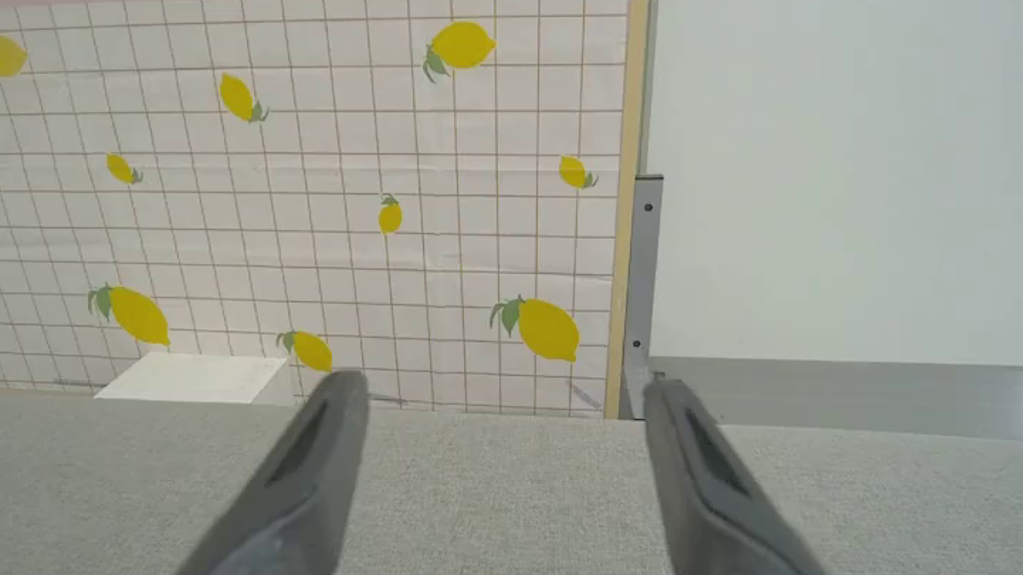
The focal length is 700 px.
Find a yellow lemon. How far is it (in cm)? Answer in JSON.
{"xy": [117, 301], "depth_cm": 102.3}
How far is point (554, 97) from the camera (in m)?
0.820
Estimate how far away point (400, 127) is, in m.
0.860
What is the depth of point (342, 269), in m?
0.950
